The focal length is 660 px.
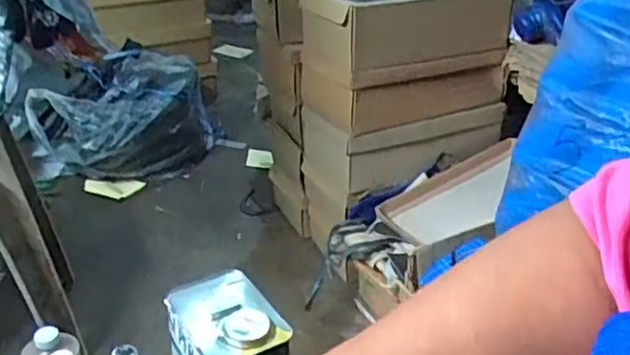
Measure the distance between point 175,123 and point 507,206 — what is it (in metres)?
0.89

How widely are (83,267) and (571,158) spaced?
838 millimetres

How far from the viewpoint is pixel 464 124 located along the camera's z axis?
1.14 meters

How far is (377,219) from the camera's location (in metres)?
1.09

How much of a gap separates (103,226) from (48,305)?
1.218 feet

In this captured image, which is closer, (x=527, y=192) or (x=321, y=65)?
(x=527, y=192)

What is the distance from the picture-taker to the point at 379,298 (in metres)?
1.14

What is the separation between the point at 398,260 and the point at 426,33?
14.10 inches

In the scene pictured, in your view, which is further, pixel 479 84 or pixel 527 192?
pixel 479 84

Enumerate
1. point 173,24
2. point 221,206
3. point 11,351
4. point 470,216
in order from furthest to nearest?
point 173,24 → point 221,206 → point 470,216 → point 11,351

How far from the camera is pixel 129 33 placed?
1.67 metres

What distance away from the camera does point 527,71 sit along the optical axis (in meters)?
1.06

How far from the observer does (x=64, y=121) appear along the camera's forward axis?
1.43 m

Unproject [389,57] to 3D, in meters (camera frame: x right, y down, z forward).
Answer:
(0.116, -0.186, 1.024)

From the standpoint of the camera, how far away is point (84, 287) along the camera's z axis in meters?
1.14

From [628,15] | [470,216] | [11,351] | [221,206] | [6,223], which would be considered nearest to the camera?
[628,15]

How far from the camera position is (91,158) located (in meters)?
1.45

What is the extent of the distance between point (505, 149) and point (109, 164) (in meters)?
0.84

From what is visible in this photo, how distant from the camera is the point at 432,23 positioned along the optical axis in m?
1.03

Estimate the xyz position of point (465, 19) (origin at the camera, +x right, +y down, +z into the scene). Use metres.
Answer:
(0.241, -0.253, 1.056)

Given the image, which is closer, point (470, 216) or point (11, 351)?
point (11, 351)

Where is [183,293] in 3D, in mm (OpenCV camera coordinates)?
(-163, 144, 815)

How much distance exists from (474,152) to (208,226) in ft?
1.82
